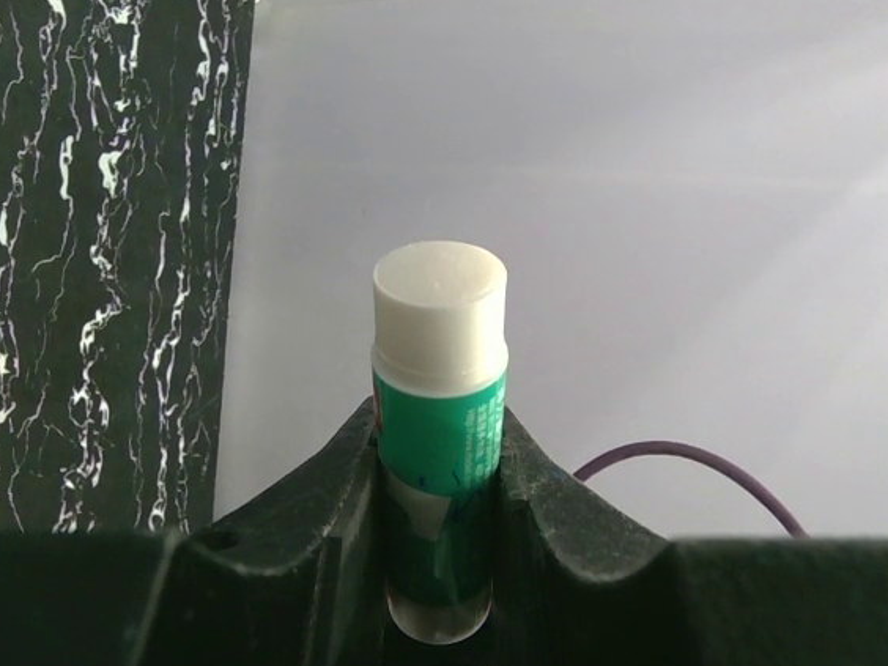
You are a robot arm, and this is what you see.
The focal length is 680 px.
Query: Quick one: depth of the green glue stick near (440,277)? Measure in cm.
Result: 8.7
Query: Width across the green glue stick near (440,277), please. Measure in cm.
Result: 1.8
